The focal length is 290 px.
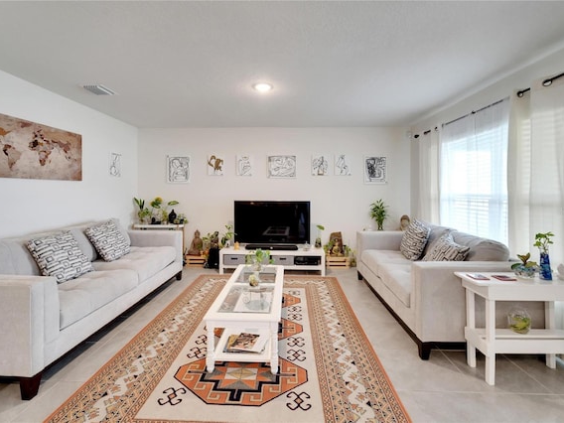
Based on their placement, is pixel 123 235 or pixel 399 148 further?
pixel 399 148

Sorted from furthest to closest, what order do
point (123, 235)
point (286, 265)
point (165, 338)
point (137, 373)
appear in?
point (286, 265) → point (123, 235) → point (165, 338) → point (137, 373)

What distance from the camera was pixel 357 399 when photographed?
1.79 m

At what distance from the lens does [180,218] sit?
16.9 feet

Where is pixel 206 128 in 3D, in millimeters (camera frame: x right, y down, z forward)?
(-1374, -1495, 5154)

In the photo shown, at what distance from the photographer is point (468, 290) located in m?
2.20

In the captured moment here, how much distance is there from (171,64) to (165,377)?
99.8 inches

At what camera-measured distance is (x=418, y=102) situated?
3.75 meters

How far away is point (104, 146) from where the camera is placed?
4242 mm

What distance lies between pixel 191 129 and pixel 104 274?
3.21 meters

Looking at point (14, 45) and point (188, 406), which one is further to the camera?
point (14, 45)

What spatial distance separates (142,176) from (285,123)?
2776 mm

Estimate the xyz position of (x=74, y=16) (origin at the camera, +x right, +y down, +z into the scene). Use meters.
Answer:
(-1.35, -1.27, 1.84)

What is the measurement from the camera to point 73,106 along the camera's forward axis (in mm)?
3582

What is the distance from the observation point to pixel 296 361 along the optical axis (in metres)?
2.18

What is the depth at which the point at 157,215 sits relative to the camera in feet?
17.0

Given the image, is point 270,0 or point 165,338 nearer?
point 270,0

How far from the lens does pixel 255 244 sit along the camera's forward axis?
4880 mm

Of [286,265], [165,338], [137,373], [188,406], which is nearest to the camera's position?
[188,406]

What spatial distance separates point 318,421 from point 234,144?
4.41 meters

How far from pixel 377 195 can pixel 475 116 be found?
6.98 feet

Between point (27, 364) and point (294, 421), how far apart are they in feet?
5.40

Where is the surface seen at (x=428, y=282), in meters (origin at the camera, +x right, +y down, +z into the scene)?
(1.13, 0.55, 2.26)
